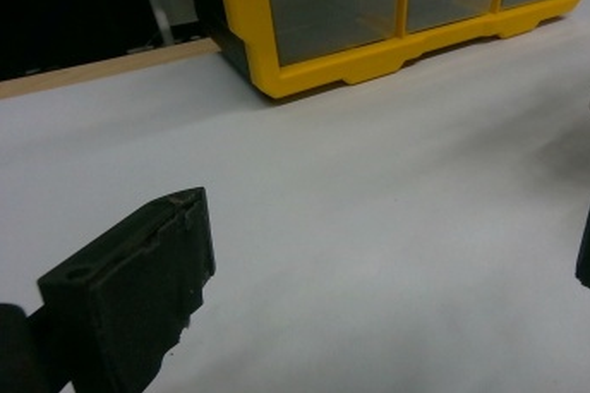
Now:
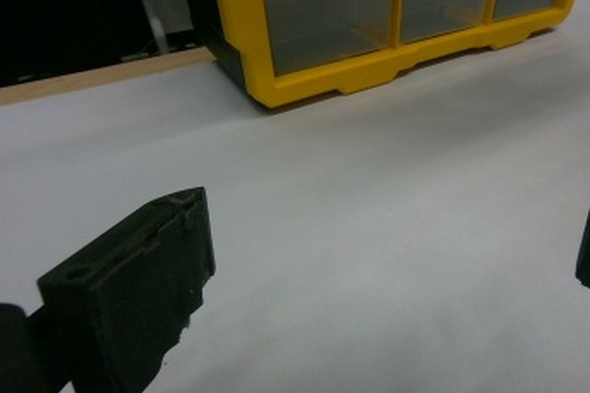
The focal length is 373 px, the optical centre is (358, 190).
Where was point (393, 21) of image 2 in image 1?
[399, 9]
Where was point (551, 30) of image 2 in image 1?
[561, 17]
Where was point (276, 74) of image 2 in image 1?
[282, 64]
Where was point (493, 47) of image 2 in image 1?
[501, 36]
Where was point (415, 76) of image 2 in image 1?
[422, 66]
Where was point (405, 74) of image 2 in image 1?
[412, 64]
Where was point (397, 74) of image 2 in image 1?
[403, 64]
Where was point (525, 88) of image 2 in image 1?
[534, 77]
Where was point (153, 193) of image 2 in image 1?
[159, 184]
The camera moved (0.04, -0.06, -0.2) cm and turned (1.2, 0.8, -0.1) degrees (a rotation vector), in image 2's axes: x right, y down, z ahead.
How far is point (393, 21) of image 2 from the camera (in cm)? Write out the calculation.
In image 1: (399, 9)
Lens distortion: small
With the camera's turn undone = (399, 9) rotated by (-1.2, -0.8, 0.1) degrees = (394, 19)
Shift in y = 19 - 21 = -2 px, too small to triangulate
Estimated depth ≈ 31.1 cm
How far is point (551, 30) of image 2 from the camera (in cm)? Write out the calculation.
In image 1: (561, 17)
Lens distortion: small
With the camera's turn undone = (561, 17) rotated by (-1.2, -0.8, 0.1) degrees = (553, 28)
Shift in x = 553 - 551 = 2 px, too small to triangulate
Estimated depth ≈ 44.6 cm
